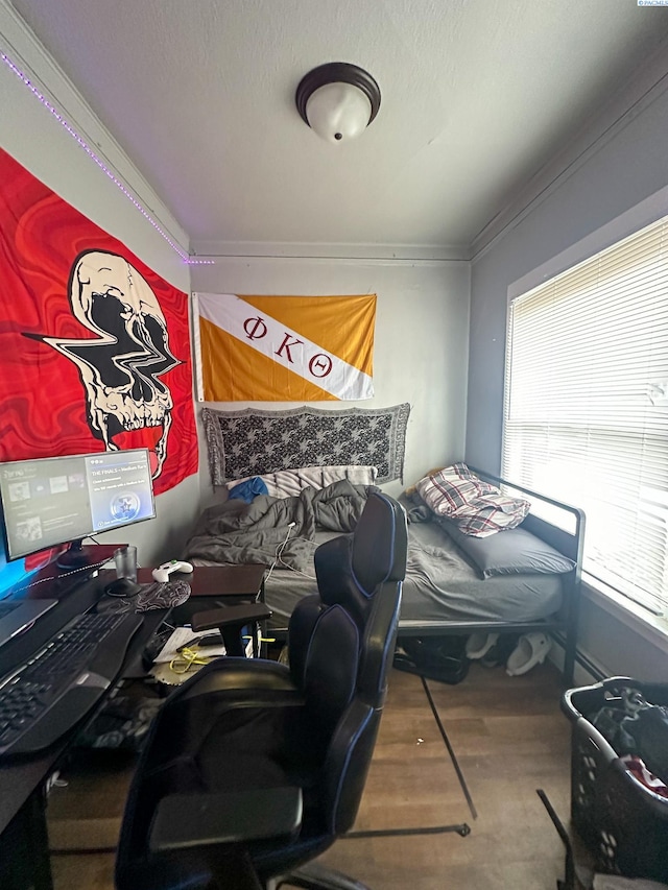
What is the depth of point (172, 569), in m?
1.53
